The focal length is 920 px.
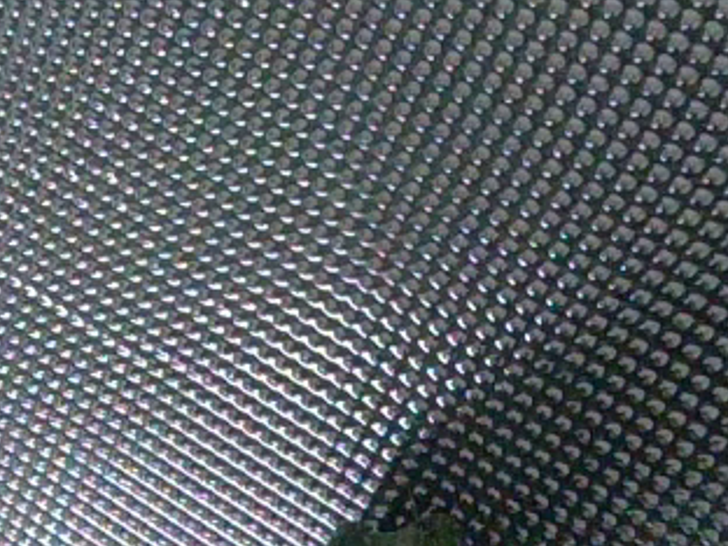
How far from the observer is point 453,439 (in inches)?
3.63

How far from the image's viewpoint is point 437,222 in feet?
0.28

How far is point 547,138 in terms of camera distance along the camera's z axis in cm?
8.2

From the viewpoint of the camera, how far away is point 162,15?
0.09 m

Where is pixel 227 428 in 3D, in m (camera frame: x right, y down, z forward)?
(-0.015, 0.017, 0.100)

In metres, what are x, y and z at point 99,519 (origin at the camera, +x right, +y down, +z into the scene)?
(-0.031, 0.029, 0.109)

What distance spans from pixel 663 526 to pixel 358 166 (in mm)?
45

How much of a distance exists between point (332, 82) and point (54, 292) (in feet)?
0.13

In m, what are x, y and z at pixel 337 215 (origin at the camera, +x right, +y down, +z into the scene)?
(-0.003, -0.006, 0.090)

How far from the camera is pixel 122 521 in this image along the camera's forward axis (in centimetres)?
10.8

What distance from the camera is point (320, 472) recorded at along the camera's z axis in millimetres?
98

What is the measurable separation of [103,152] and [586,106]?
1.95 inches

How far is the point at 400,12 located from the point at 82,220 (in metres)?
0.04

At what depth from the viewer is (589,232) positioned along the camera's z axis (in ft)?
0.27

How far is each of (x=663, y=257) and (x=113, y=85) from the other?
5.7 cm

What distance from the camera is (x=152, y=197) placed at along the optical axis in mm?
95

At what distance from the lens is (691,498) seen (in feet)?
0.28

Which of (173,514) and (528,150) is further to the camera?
(173,514)

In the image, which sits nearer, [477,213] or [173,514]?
[477,213]

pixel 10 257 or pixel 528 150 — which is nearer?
pixel 528 150
